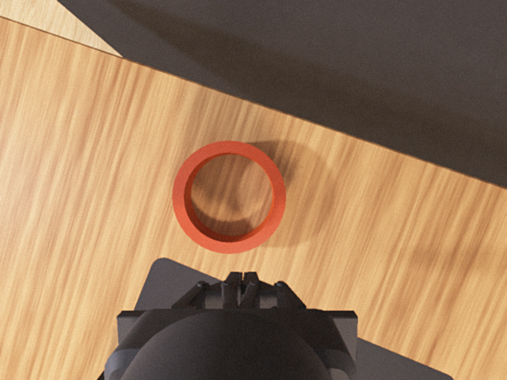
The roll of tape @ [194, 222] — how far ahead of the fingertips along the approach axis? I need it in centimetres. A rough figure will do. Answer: Around 6 centimetres
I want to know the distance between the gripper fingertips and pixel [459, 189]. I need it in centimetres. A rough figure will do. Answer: Around 22 centimetres
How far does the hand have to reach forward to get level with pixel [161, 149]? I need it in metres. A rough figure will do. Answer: Around 0.07 metres
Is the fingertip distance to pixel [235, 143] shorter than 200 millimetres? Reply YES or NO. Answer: YES
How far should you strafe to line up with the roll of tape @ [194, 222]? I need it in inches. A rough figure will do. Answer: Left by 2 inches
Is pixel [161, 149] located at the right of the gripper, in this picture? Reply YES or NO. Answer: NO
